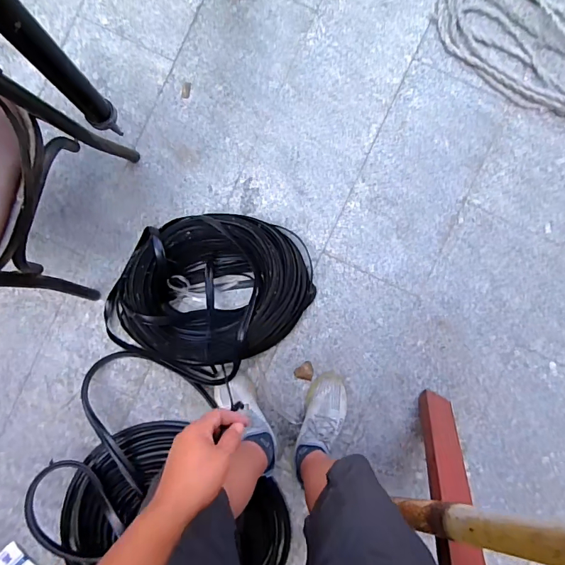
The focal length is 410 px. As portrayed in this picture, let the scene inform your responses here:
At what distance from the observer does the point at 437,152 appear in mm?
1134

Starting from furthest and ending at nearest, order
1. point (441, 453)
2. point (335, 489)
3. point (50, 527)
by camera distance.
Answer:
point (50, 527) > point (441, 453) > point (335, 489)

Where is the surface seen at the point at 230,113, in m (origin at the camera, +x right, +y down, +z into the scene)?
(-0.143, -0.464, 1.133)

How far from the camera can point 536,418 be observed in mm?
1122

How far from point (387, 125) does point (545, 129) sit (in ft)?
1.412

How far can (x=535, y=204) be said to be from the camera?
1.126 m

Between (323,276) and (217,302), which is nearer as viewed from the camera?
(217,302)

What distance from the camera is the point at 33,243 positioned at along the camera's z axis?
1.086 meters

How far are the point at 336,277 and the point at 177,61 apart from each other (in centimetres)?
74.1

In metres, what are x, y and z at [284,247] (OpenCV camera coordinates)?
(0.006, -0.086, 1.010)

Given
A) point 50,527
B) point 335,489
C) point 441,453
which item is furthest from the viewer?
point 50,527

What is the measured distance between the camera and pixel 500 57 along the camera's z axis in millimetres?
1138

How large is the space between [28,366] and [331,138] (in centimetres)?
103.3

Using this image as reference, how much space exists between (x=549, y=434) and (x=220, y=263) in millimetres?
997

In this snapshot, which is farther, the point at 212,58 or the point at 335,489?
the point at 212,58

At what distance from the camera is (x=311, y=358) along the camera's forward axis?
3.699 ft

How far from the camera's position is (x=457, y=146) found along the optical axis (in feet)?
3.724

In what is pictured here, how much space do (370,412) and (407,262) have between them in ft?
1.389

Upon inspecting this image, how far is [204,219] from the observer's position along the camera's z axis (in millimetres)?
1019

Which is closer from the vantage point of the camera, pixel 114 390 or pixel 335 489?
pixel 335 489

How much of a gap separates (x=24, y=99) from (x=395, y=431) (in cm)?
111.2

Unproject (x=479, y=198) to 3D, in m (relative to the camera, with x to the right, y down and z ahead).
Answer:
(0.538, -0.230, 1.129)

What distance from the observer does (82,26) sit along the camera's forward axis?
1140 millimetres
